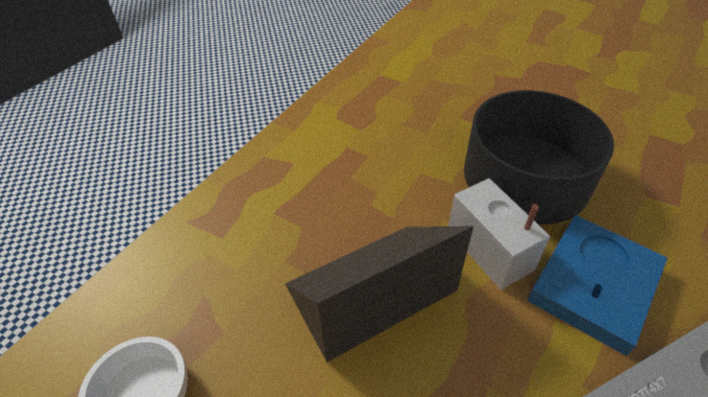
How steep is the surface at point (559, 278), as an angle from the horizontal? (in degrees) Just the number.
0
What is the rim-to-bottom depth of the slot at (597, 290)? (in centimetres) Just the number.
0.8
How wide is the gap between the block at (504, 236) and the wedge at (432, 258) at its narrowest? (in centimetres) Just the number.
2.9
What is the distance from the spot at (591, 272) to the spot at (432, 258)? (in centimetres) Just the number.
13.9
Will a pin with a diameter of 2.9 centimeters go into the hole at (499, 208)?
No
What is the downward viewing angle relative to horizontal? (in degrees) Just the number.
48
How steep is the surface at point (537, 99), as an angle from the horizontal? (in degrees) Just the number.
90
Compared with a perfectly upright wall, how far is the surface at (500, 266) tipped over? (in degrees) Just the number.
0
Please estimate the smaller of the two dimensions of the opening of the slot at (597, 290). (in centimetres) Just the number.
0.6
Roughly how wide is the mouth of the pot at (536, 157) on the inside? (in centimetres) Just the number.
11.5
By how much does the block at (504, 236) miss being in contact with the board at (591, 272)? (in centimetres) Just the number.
0.6
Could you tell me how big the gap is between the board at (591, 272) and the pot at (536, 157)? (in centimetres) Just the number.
0.6
